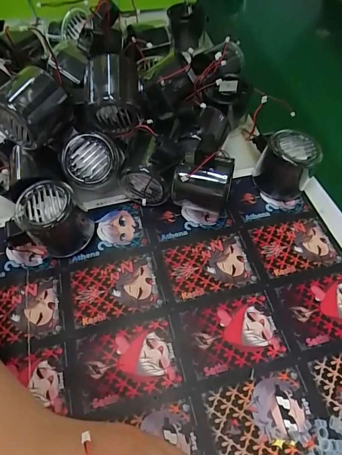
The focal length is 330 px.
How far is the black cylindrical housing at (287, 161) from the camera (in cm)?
35.6
